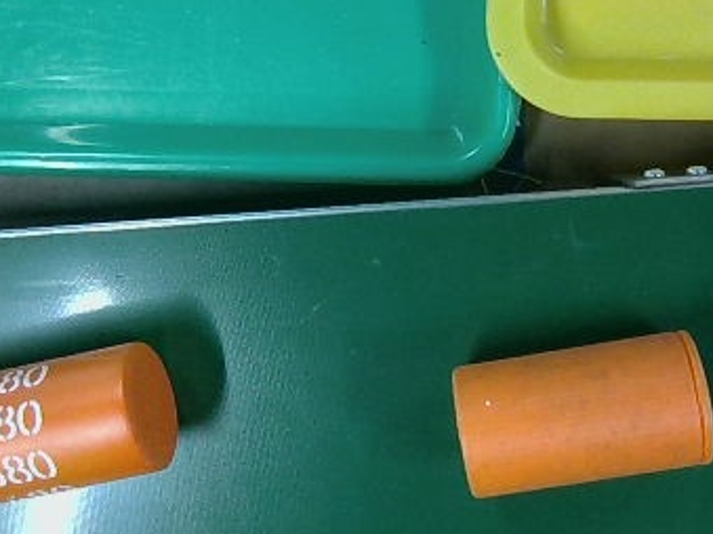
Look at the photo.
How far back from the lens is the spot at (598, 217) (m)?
0.336
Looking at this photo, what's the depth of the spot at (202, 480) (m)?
0.365
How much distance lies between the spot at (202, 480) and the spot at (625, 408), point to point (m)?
0.158
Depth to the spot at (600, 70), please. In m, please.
0.380
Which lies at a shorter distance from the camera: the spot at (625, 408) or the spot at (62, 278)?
spot at (625, 408)
